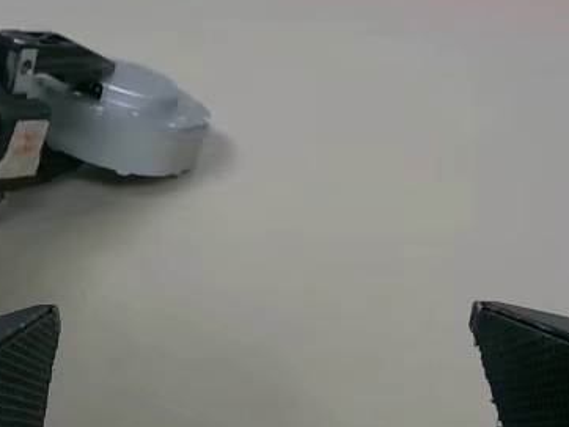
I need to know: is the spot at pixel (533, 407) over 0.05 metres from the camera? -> yes
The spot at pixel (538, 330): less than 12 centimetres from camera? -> yes
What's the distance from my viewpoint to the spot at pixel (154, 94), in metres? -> 0.291 metres
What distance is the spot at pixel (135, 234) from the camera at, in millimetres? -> 277 millimetres
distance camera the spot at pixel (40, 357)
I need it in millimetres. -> 89 millimetres
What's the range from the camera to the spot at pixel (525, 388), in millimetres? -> 91 millimetres
